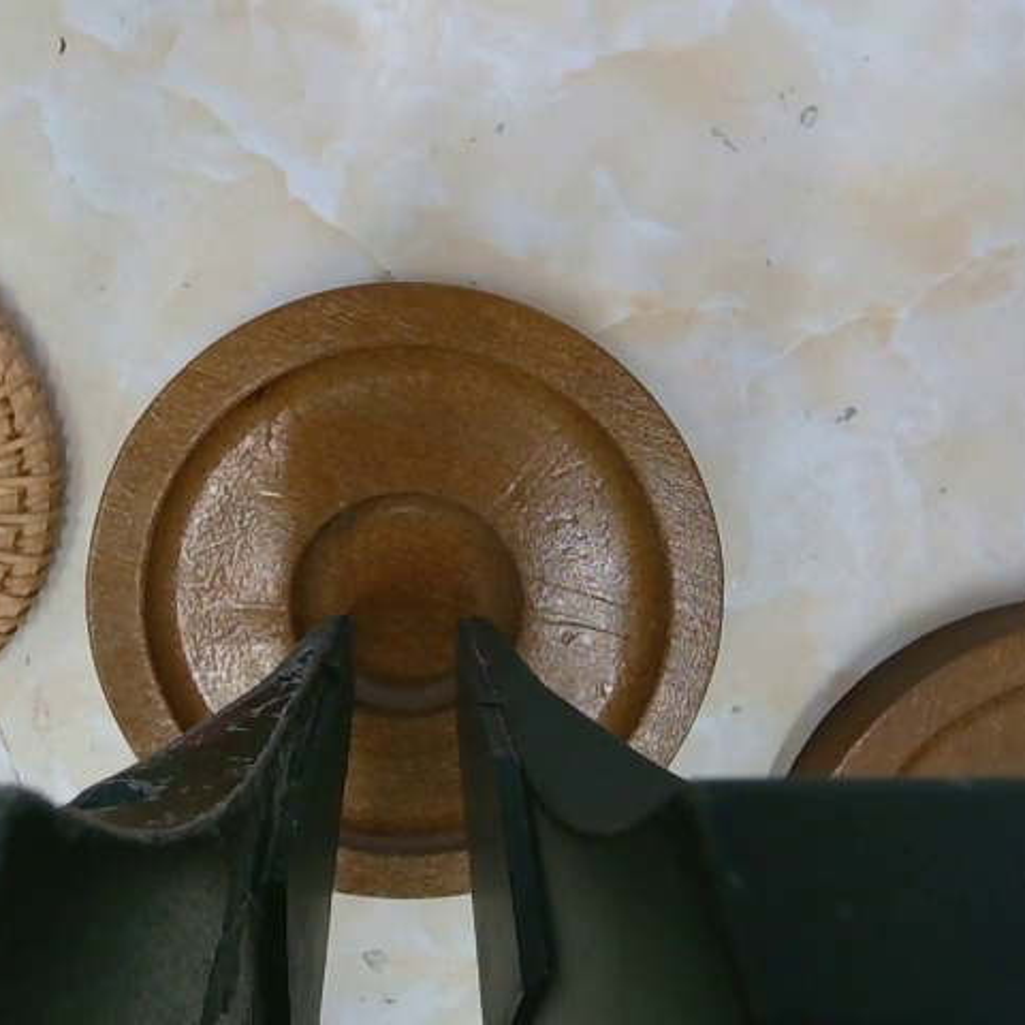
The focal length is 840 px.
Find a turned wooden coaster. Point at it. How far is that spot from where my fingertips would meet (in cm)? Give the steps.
Where the fingertips would meet: at (403, 633), depth: about 14.9 cm
Turned wooden coaster: at (408, 458), depth: about 14.4 cm
Ahead = object depth - fingertip depth = 14.4 - 14.9 = -0.5 cm
Right of the fingertips: about 0.1 cm
Down from the fingertips: about -3.1 cm
Total distance = sqrt(ahead^2 + right^2 + down^2) = sqrt((-0.5)^2 + 0.1^2 + (-3.1)^2) = 3.1 cm
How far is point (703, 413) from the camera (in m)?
0.148
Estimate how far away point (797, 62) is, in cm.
13.8
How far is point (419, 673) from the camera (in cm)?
15.2
